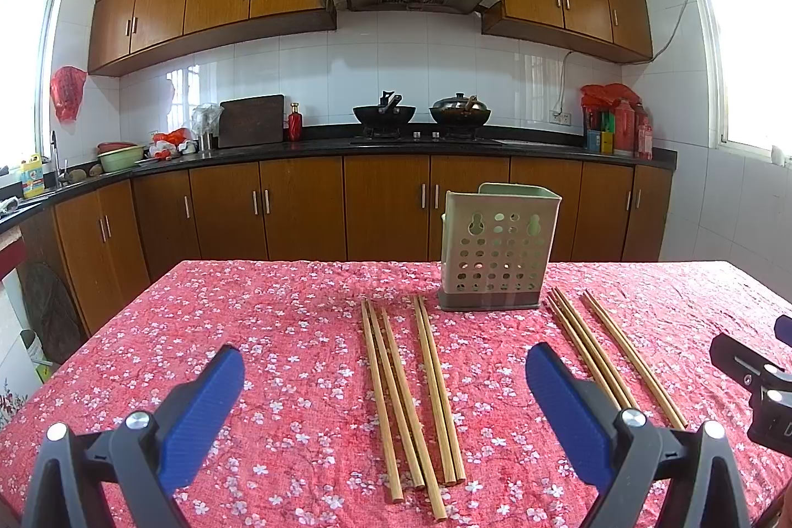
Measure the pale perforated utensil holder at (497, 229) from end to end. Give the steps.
Actual size ~ 15.5 cm
Edge pixels: (495, 309), (504, 183)
Size in the image = sqrt((504 - 495)**2 + (309 - 183)**2) = 126 px
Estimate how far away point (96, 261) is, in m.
1.122
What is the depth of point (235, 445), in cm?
20.6
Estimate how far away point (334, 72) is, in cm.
178.0
